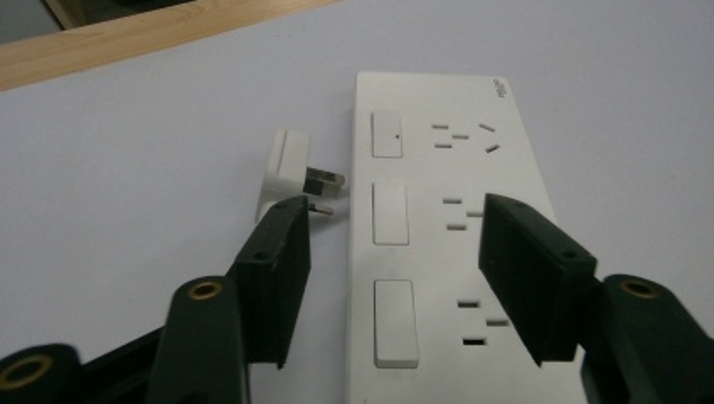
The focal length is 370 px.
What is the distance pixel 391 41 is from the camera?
10.25 inches

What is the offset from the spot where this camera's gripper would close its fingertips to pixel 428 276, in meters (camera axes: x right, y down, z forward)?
(0.016, 0.020, 0.020)

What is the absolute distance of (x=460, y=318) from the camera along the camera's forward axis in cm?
12.5

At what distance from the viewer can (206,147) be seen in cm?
19.8

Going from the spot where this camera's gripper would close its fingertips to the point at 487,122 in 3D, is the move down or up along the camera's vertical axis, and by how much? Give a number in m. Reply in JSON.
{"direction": "up", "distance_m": 0.047}

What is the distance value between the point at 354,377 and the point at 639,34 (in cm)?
32.8

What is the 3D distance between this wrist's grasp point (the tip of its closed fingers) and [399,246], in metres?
0.029

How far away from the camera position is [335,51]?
0.251 metres

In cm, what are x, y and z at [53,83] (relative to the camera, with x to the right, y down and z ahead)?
(-18.6, -7.3, 22.2)

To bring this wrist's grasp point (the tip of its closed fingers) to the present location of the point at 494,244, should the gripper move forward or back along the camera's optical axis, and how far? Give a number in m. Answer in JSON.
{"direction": "back", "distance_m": 0.018}

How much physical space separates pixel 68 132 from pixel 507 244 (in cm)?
23.2

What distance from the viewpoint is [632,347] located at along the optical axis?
5.4 centimetres

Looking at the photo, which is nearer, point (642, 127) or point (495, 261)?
point (495, 261)

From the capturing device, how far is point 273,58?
0.800 ft

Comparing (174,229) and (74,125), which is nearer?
(174,229)

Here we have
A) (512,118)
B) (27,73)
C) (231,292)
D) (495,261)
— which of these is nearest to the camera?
(231,292)

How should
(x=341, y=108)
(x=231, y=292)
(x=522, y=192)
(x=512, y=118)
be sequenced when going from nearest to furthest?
(x=231, y=292) < (x=522, y=192) < (x=512, y=118) < (x=341, y=108)

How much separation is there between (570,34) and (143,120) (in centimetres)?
30.2

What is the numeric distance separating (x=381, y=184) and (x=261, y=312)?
9.4 cm

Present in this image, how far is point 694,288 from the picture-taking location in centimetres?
16.1

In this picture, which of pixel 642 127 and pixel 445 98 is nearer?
pixel 445 98

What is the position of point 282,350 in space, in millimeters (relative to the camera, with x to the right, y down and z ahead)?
(-15, 31, 75)

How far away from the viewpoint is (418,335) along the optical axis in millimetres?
122

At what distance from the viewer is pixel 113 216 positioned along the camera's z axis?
17.2 cm

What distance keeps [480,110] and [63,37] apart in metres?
0.316

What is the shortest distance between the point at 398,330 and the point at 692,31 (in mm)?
342

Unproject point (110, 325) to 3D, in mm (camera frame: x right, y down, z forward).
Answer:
(-98, 49, 144)
